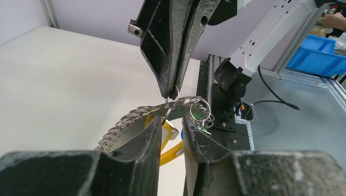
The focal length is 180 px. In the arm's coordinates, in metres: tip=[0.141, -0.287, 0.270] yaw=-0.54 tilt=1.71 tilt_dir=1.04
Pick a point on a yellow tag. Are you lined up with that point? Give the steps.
Yellow tag: at (168, 130)
Going straight down, the gripper lands at: (169, 132)
Offset right in the picture ≈ -0.001 m
Offset up in the picture ≈ 0.002 m
Picture right, in the arm's axes = (cos(yaw), sin(yaw)) = (cos(-0.54), sin(-0.54)) = (0.858, -0.514)
Picture up, in the arm's axes = (-sin(yaw), cos(yaw)) = (0.514, 0.858)
Move = offset right * picture right + offset up * picture up = -0.001 * (0.858, -0.514) + 0.002 * (0.514, 0.858) = (0.000, 0.002) m
Target = tip + move = (0.141, -0.287) + (0.000, 0.002) = (0.141, -0.285) m
Distance to move = sqrt(0.000^2 + 0.002^2) = 0.002 m
Lined up (within 0.02 m)? 0.002 < 0.02, so yes
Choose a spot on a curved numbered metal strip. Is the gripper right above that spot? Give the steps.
Curved numbered metal strip: at (130, 123)
Going straight down, the gripper lands at: (169, 132)
Offset right in the picture ≈ -0.037 m
Offset up in the picture ≈ 0.009 m
Picture right, in the arm's axes = (cos(yaw), sin(yaw)) = (cos(-0.54), sin(-0.54)) = (0.858, -0.514)
Picture up, in the arm's axes = (-sin(yaw), cos(yaw)) = (0.514, 0.858)
Move = offset right * picture right + offset up * picture up = -0.037 * (0.858, -0.514) + 0.009 * (0.514, 0.858) = (-0.027, 0.027) m
Target = tip + move = (0.141, -0.287) + (-0.027, 0.027) = (0.114, -0.260) m
Distance to move = sqrt((-0.027)^2 + 0.027^2) = 0.038 m
Lined up (within 0.02 m)? 0.038 >= 0.02, so no
